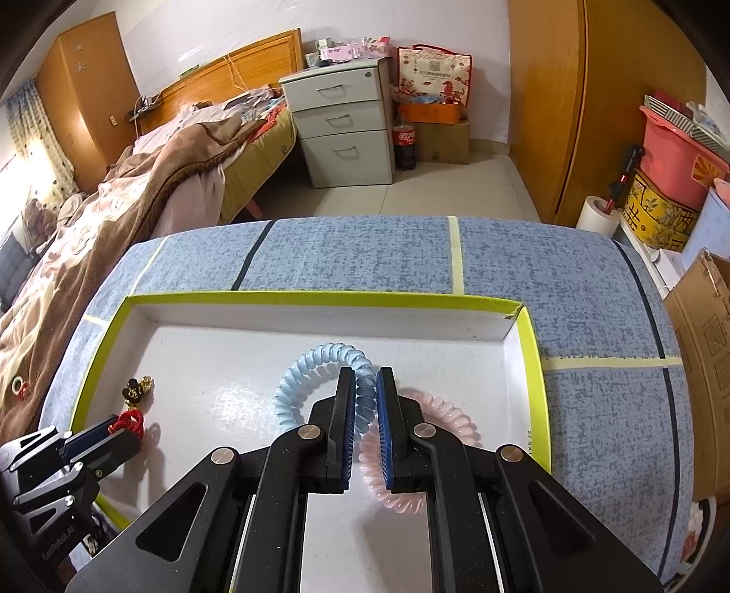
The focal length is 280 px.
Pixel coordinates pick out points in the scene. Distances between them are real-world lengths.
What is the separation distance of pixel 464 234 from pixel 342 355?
4.79 inches

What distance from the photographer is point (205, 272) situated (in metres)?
0.21

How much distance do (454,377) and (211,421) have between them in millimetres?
135

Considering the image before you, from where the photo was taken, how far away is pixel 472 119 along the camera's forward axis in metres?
1.18

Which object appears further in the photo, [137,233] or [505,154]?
[505,154]

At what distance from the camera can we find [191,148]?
62.2 centimetres

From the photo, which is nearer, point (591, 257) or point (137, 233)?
point (591, 257)

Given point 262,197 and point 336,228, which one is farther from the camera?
point 262,197

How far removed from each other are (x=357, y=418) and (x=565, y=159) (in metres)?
0.90

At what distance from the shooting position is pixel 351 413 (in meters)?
0.09

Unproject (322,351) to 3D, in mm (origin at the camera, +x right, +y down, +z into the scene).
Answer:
(-21, 23, 141)

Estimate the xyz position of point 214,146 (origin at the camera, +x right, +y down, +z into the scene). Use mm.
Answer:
(-534, -577, 787)

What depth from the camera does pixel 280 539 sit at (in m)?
0.04

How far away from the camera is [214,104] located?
3.904 feet

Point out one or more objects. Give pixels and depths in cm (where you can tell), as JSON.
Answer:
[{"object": "blue coil", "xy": [292, 388], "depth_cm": 13.2}, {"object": "pink coil", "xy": [452, 424]}]

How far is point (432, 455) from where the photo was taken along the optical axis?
0.07 metres

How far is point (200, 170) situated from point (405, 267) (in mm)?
749

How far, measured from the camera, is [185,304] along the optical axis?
0.523ft
